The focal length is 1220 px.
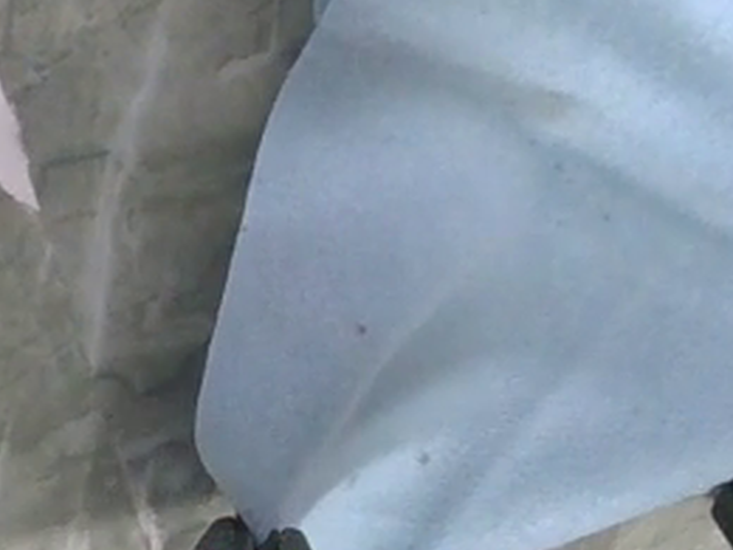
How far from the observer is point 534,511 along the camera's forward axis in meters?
0.166

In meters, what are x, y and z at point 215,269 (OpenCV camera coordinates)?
(-0.018, 0.000, 0.142)

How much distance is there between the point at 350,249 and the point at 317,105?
0.66 inches

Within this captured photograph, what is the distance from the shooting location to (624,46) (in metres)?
0.138

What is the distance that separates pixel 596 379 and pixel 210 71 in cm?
6.4

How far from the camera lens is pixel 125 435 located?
0.148 meters

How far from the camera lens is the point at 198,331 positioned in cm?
14.5

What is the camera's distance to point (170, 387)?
0.483 ft

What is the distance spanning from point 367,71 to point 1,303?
4.7 cm

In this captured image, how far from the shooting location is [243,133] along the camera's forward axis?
13.5 centimetres

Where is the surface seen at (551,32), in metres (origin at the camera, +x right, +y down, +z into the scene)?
(0.020, -0.026, 0.136)

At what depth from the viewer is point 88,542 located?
15.4 centimetres

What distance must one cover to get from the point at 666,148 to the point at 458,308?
0.030m

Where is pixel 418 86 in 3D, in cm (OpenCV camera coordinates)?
(0.6, -2.1, 13.8)

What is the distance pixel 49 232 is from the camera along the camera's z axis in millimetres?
131

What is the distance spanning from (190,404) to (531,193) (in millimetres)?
49

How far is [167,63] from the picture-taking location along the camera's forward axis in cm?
12.8
